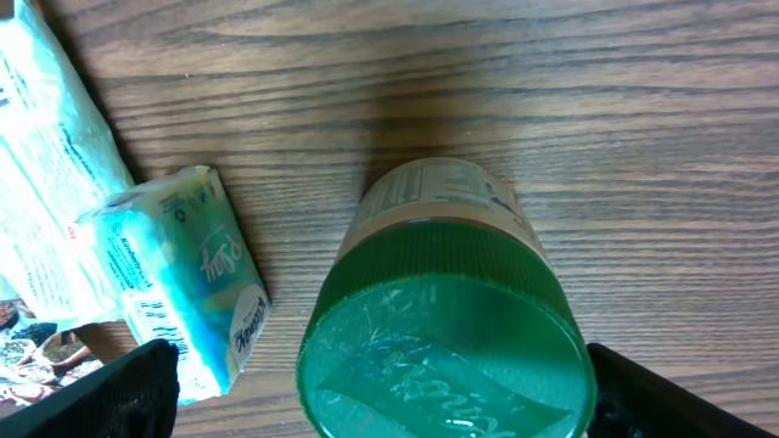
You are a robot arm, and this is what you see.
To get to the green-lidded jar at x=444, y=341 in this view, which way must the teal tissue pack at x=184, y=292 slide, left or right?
Right
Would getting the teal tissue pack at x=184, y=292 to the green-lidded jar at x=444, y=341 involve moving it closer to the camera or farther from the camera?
Closer
